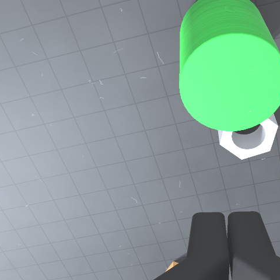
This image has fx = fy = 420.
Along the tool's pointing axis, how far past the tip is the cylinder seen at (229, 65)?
11.0cm

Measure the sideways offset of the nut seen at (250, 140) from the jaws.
3.9cm right

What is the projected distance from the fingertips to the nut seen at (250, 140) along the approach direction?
17.9cm

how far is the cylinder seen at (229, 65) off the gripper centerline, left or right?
1.1cm right

